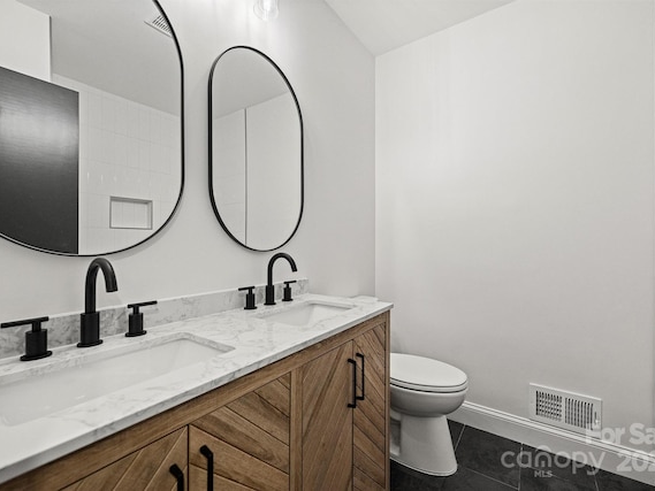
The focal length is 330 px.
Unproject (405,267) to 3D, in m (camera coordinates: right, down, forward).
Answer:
(0.56, 0.16, 2.33)

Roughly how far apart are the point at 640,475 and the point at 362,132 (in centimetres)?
243

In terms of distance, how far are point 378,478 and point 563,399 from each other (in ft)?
3.77

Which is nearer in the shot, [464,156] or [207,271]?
[207,271]

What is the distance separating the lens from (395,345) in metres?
2.37

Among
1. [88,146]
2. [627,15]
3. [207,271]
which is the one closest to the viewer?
[88,146]

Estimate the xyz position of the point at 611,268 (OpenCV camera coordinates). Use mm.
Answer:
(1454, 118, 1629)

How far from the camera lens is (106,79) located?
107cm

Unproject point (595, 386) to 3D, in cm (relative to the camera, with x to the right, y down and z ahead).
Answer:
(140, 74, 167)

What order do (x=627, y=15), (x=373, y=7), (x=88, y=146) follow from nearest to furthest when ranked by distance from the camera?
(x=88, y=146) → (x=627, y=15) → (x=373, y=7)

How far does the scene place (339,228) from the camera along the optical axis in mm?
2079

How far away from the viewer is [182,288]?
123 cm

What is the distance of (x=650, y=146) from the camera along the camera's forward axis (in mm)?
1530

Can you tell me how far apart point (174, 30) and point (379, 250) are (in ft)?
5.81

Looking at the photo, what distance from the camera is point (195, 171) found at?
4.24 feet

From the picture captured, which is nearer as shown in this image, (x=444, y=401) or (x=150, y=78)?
(x=150, y=78)

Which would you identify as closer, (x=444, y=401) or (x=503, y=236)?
(x=444, y=401)

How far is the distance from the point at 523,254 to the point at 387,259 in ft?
2.90

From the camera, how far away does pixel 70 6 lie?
0.99m

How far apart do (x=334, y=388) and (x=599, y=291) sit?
4.99 feet

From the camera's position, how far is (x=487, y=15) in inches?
78.2

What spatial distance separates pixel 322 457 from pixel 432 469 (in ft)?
3.01

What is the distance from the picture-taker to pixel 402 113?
7.68 ft
